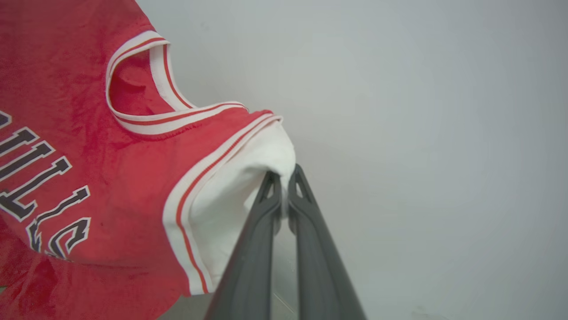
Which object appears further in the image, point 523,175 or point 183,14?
point 183,14

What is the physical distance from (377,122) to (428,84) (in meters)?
0.079

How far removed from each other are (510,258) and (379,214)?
0.681ft

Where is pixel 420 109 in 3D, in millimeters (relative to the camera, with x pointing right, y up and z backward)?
(191, 68, -298)

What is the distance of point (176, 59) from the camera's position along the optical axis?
0.444m

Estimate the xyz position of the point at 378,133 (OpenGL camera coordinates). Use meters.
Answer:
(0.148, 0.038, -0.335)

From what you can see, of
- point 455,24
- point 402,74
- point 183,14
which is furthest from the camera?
point 183,14

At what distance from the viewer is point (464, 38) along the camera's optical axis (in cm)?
23.6

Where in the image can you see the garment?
(110,160)

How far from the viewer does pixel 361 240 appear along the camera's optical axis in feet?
1.416

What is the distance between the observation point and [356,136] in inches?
13.84

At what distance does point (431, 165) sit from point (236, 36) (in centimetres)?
37.8

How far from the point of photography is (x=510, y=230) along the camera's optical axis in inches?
12.12

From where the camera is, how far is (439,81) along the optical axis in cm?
27.4

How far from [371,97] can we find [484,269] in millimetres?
349

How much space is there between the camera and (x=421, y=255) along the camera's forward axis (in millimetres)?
388

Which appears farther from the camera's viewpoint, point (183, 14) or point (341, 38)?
point (183, 14)

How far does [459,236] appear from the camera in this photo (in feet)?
1.132
